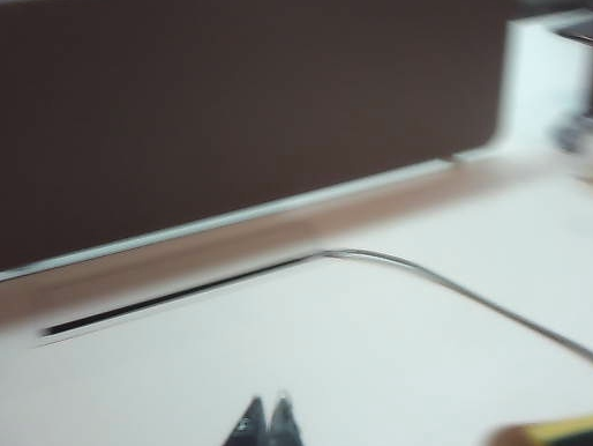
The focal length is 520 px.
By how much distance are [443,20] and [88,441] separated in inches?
27.37

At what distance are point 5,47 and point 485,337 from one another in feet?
2.021

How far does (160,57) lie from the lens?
0.641m

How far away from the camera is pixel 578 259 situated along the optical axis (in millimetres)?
695

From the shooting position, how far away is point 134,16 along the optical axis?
606 millimetres

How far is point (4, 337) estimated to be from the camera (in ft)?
2.121

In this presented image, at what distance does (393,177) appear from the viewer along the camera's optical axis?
0.920 meters

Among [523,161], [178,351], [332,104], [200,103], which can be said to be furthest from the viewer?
[523,161]

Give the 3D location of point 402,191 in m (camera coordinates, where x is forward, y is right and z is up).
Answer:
(0.879, 0.179, 0.054)

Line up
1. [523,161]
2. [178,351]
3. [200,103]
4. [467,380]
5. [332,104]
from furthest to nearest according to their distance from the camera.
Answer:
1. [523,161]
2. [332,104]
3. [200,103]
4. [178,351]
5. [467,380]

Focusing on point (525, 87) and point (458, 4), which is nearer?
point (458, 4)

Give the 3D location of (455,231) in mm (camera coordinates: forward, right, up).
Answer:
(770, 236, -13)

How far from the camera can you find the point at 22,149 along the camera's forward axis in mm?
645

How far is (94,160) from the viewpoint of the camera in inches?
26.91

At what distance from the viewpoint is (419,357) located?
22.53 inches

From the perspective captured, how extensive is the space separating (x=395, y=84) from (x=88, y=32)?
426 millimetres

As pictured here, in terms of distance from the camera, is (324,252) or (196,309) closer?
(196,309)

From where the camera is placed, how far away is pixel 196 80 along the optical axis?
0.672 meters

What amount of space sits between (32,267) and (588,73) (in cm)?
99.7

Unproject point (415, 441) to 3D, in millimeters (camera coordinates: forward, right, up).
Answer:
(488, 111, -203)

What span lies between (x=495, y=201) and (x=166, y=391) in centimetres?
57.0

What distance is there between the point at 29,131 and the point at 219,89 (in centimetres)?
23.0
